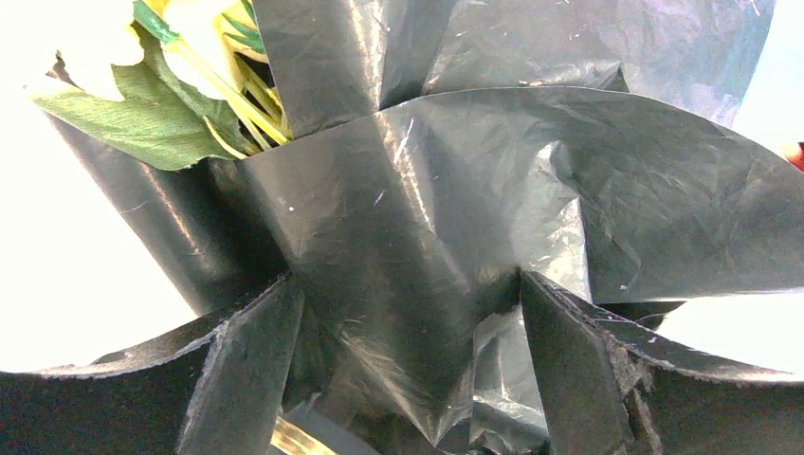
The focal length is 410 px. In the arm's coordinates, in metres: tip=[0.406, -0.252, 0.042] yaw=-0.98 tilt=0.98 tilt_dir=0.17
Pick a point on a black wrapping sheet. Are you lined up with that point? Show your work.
Black wrapping sheet: pixel (578, 185)
Spot straight below the gripper: (408, 280)
Error right in the picture ≈ 0.045 m
Error up in the picture ≈ 0.033 m
Picture right, in the arm's axes = (cos(yaw), sin(yaw)) = (cos(-0.98), sin(-0.98)) = (0.557, -0.830)
Picture up, in the arm's axes = (-sin(yaw), cos(yaw)) = (0.830, 0.557)
Move = error right × picture right + error up × picture up = 0.045 × (0.557, -0.830) + 0.033 × (0.830, 0.557) = (0.052, -0.019) m
Goal = tip + move = (0.406, -0.252) + (0.052, -0.019) = (0.458, -0.271) m
Distance to move = √(0.052² + (-0.019)²) = 0.055 m
Lined up (within 0.02 m)? 0.055 ≥ 0.02, so no
